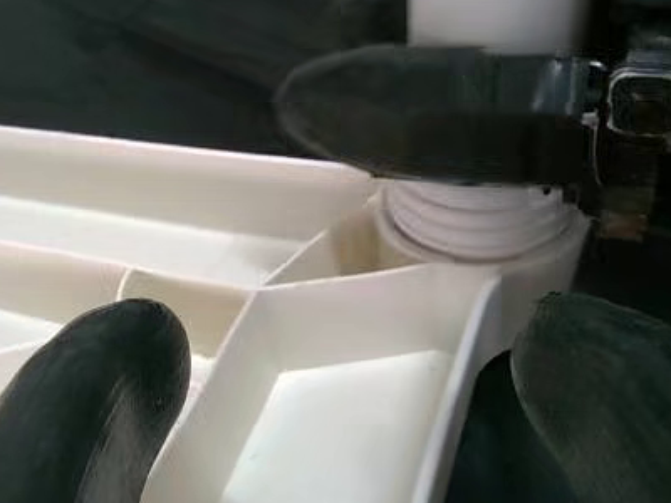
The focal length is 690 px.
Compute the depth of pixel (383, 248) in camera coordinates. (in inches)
6.8 inches
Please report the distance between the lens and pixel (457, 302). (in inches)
6.3 inches
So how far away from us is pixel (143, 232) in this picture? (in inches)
8.3 inches
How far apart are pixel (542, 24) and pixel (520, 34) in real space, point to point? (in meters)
0.004 meters
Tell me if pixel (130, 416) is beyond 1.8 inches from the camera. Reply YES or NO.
YES
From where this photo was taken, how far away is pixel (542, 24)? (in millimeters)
127 millimeters
